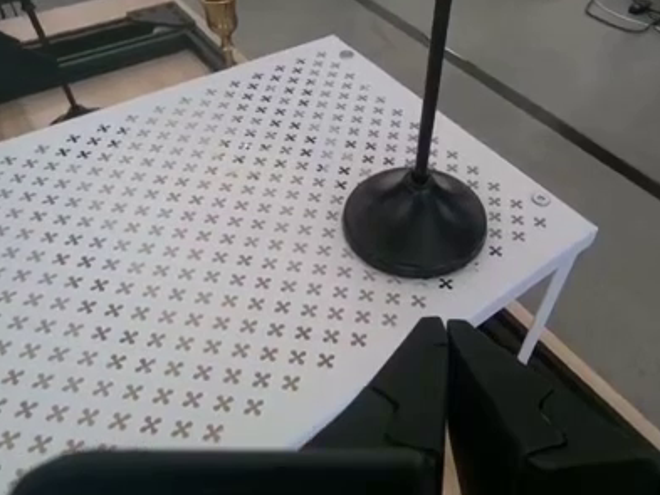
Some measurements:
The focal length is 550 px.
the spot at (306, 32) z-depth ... 2482mm.
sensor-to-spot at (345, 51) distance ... 372mm.
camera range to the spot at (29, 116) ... 590mm.
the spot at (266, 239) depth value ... 259mm.
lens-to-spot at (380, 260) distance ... 241mm.
